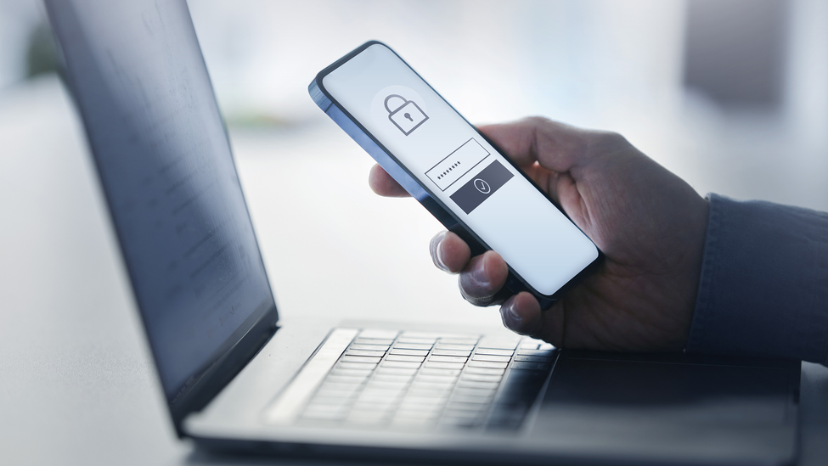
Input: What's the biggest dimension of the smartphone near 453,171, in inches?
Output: 5.5 inches.
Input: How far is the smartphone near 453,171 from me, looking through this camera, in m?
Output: 0.359 metres.
